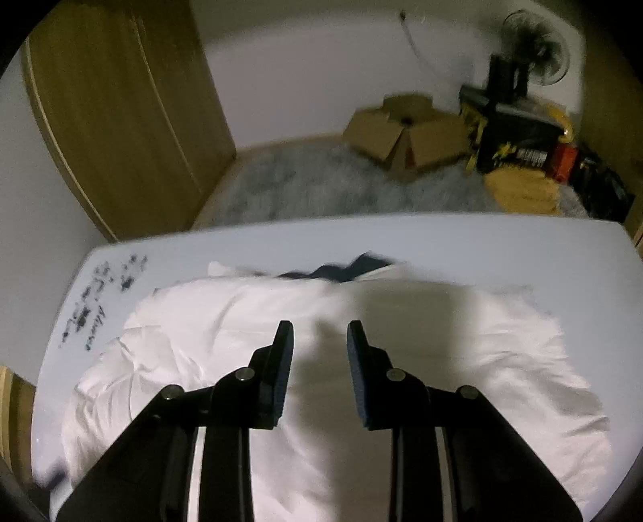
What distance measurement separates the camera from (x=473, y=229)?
300 millimetres

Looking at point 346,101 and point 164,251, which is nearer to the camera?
point 164,251

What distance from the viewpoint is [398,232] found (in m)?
0.324

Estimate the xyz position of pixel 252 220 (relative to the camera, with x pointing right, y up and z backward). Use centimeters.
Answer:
(-27.4, 20.1, -96.7)

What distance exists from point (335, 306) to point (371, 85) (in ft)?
4.506

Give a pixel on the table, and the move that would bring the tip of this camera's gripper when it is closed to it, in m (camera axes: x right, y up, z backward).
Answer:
(441, 236), offset (0.163, 0.082, -0.175)

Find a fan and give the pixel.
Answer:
(538, 36)

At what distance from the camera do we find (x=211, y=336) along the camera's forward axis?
0.715 feet

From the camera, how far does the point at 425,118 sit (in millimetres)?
943

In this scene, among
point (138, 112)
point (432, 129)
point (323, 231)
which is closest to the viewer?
point (323, 231)

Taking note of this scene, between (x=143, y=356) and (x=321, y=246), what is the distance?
10.51 inches

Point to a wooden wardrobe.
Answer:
(121, 108)

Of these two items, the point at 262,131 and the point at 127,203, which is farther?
the point at 262,131

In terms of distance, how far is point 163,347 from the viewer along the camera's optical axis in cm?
22.0

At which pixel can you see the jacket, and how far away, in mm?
[502, 346], 178 mm

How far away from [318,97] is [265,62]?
0.378 metres

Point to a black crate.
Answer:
[519, 135]

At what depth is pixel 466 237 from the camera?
29.6 centimetres

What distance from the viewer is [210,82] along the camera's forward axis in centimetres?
100.4

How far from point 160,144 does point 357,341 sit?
1.061 meters

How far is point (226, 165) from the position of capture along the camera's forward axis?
1301 mm

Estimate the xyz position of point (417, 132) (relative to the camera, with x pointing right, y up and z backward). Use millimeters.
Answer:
(372, 530, -793)

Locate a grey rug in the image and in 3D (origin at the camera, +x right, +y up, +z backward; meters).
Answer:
[321, 188], at (0.005, 0.347, -1.016)
